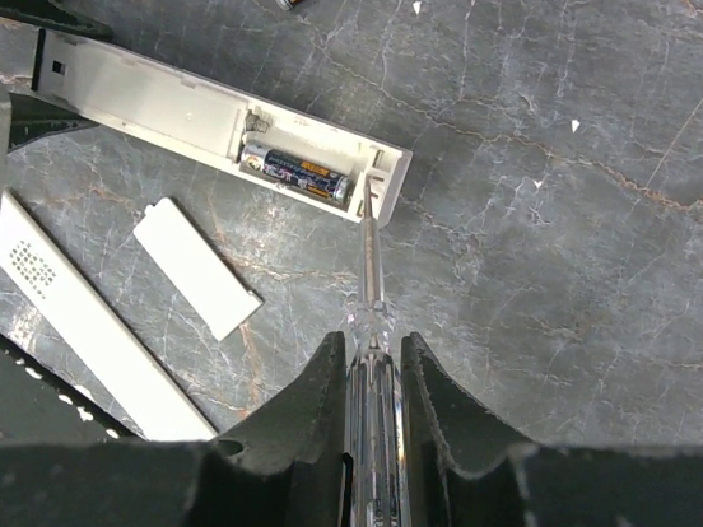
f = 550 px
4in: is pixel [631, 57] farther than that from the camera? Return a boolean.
True

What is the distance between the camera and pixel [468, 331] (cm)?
21.4cm.

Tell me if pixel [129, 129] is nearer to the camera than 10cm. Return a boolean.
False

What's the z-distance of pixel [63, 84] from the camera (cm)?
22.1cm.

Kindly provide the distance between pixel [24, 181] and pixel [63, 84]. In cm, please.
6.3cm.

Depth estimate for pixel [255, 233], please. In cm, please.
23.3cm.

